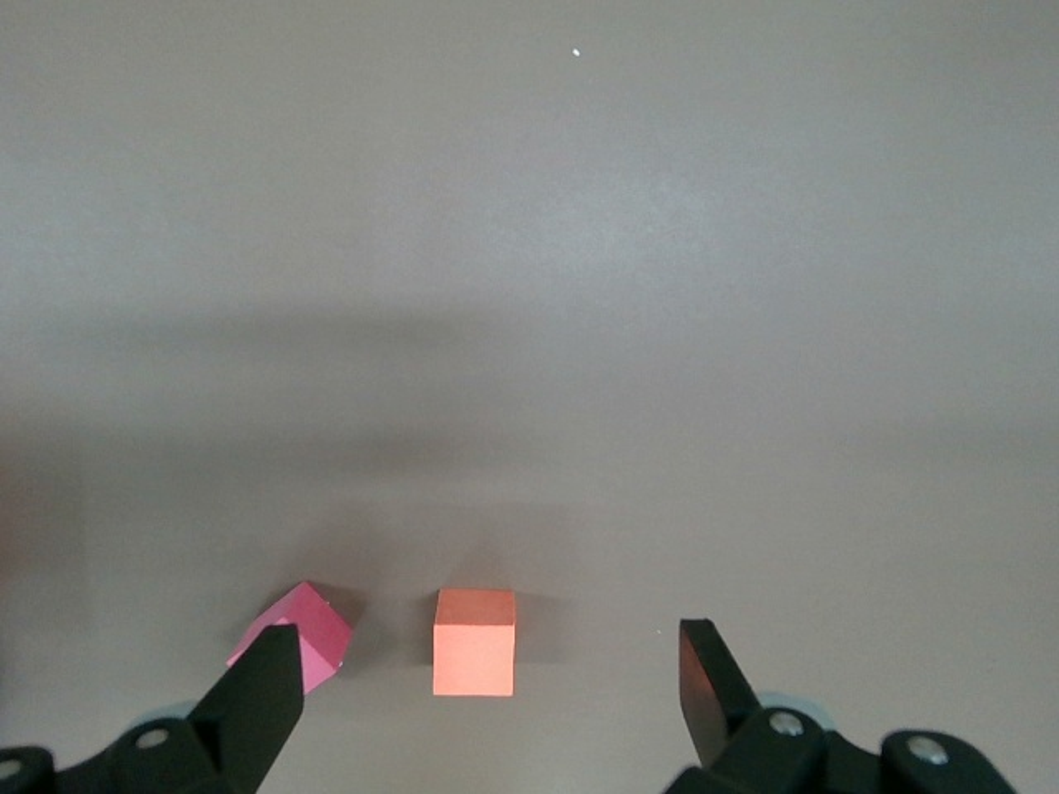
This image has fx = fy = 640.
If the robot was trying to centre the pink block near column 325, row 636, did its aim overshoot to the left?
No.

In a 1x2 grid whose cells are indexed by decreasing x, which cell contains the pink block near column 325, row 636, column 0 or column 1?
Column 1.

